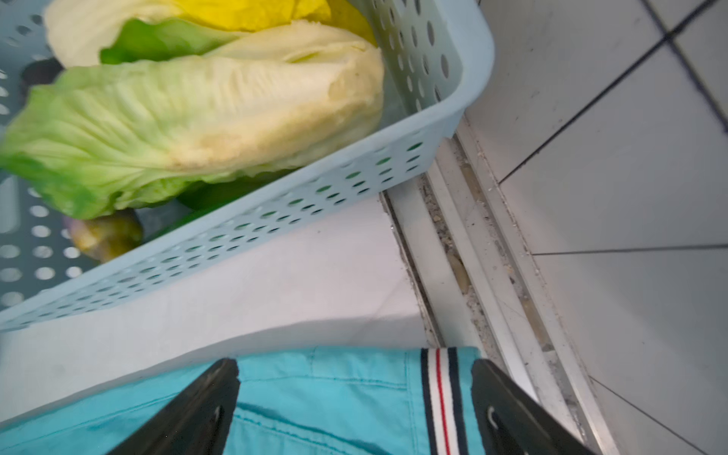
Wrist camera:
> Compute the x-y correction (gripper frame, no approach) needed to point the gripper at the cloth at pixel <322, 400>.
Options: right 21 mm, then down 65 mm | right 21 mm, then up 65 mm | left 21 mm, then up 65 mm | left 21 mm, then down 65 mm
left 21 mm, then down 65 mm
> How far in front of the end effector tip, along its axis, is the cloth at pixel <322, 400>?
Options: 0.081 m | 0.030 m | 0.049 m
0.030 m
